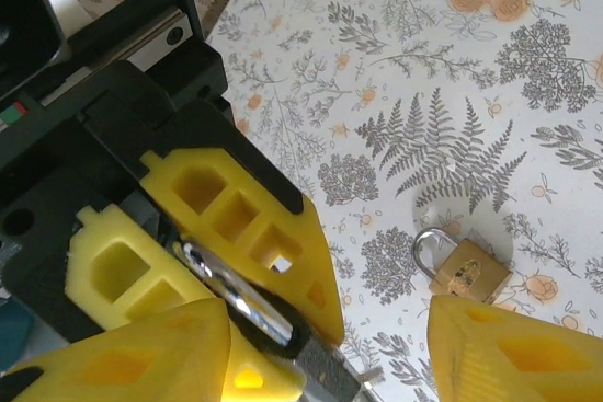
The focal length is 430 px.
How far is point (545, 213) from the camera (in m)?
0.30
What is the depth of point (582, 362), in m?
0.06
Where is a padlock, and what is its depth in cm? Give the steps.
Pixel: (469, 274)
Edges: (414, 238), (494, 298)
Span in the image = √((494 - 414)² + (298 - 238)²) = 100 px
True span ≈ 7.3 cm
Depth = focal length × true span / span in the image = 430 × 7.3 / 100 = 31.4 cm
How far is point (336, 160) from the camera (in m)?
0.42
